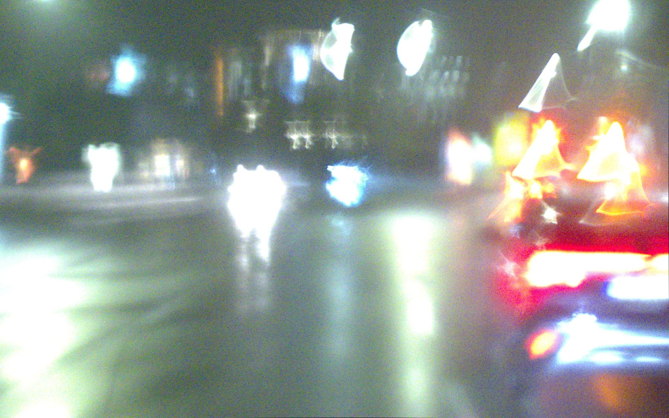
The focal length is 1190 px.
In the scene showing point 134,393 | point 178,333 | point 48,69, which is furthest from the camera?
point 48,69

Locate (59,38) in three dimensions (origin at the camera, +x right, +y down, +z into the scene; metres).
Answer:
(-10.61, -6.41, 46.39)

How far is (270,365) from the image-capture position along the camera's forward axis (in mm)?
10545

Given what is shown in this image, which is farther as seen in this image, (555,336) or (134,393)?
(134,393)

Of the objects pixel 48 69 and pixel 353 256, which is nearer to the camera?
pixel 48 69

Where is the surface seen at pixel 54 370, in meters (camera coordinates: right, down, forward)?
(-2.32, 1.38, 9.97)

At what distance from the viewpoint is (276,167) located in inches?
2222

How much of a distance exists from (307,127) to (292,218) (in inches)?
170

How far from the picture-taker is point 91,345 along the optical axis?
11.4 meters

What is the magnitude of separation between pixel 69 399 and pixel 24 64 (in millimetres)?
39273

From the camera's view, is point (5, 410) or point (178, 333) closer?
point (5, 410)

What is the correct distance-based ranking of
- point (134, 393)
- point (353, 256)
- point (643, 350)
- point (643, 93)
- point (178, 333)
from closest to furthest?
point (643, 350)
point (134, 393)
point (178, 333)
point (643, 93)
point (353, 256)

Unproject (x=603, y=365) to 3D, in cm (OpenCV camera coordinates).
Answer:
(166, 98, 733)

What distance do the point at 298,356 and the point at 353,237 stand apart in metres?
44.7

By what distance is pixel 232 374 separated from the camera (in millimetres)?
9702

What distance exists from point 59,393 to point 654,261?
14.4ft

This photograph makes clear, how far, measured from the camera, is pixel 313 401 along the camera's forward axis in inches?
340

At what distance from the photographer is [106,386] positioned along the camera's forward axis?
928 cm

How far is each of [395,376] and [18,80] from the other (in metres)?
38.6

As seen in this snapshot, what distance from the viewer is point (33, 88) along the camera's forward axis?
4626 cm

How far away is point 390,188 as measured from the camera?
55807 millimetres

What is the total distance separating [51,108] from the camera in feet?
153

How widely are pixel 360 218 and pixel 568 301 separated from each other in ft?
159
